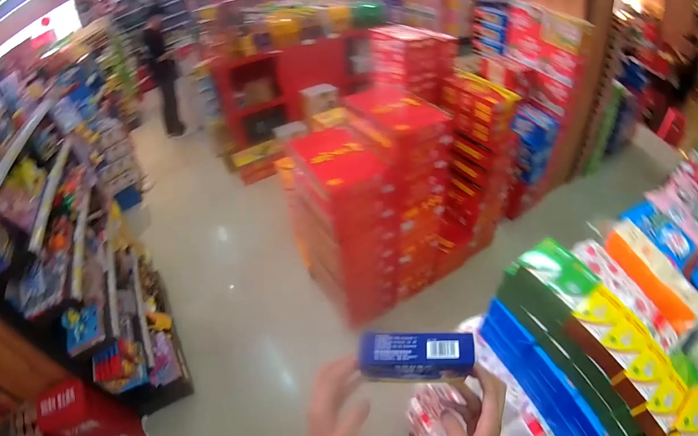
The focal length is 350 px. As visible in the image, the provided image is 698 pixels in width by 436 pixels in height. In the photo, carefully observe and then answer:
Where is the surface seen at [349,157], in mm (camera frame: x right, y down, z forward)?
(1, -224, 1269)

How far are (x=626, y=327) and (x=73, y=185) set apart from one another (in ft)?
6.497

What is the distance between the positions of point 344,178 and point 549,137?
1.503 metres

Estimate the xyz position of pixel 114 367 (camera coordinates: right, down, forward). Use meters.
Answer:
(-1.000, 0.601, 1.119)

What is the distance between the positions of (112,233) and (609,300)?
6.708 feet

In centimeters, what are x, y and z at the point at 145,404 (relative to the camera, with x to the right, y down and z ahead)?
(-105.4, 92.7, 136.7)

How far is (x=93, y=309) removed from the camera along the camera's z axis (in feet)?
3.596

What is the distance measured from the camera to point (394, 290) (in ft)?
5.701

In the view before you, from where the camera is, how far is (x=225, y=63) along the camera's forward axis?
222.0 cm

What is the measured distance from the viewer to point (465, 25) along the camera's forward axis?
345.8 cm

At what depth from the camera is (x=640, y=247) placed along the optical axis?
894 millimetres

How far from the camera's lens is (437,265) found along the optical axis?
1.875m

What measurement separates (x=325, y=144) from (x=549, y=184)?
1.990 metres

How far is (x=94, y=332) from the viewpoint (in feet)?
3.373

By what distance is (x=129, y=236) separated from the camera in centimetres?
198.1

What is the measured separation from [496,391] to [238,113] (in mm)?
2502

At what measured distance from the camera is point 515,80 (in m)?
1.862
